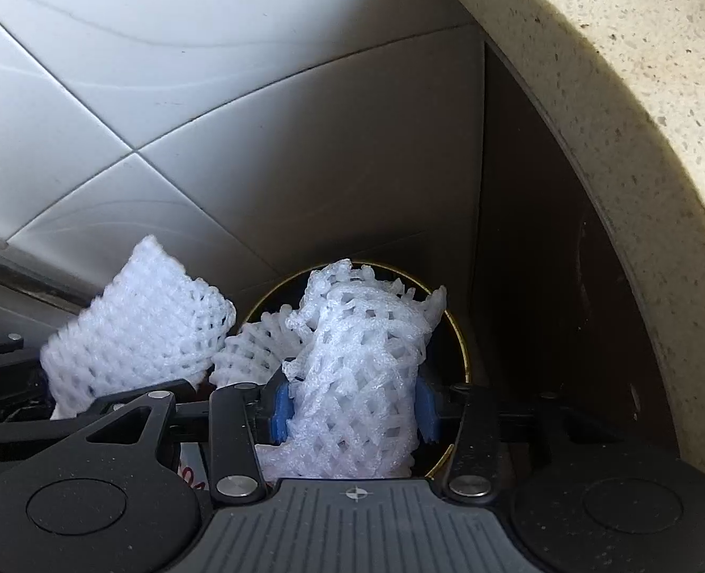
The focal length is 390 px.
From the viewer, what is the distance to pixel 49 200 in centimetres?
19.7

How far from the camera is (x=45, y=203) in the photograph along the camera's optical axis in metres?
0.197

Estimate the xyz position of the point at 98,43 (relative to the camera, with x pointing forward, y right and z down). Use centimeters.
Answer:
(12.7, -11.6, -10.9)

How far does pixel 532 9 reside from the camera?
0.091 m

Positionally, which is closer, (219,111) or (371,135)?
(219,111)

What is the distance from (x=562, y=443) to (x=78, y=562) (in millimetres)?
83

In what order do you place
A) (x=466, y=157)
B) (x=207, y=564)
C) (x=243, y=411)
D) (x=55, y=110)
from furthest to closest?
1. (x=466, y=157)
2. (x=55, y=110)
3. (x=243, y=411)
4. (x=207, y=564)

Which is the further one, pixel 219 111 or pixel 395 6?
pixel 219 111

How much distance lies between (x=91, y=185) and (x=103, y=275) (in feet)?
0.360

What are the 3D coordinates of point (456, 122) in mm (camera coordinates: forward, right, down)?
(240, 68, -108)

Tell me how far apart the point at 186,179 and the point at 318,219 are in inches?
4.46

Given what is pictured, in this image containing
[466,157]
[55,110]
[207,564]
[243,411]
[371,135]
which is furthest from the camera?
[466,157]

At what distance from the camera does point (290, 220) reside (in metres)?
0.301

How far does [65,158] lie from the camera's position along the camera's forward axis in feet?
0.576

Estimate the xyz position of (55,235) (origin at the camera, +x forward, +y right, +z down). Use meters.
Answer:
(0.224, -0.211, -0.036)

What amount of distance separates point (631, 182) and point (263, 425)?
0.368 feet

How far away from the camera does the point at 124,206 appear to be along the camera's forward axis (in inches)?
8.94

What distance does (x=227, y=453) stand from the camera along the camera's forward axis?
0.066 meters

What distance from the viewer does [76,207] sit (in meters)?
0.210

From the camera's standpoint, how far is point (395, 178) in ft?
0.936

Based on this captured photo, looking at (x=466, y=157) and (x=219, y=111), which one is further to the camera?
(x=466, y=157)

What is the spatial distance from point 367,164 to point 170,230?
14.9 centimetres

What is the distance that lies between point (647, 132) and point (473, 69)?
0.158 metres
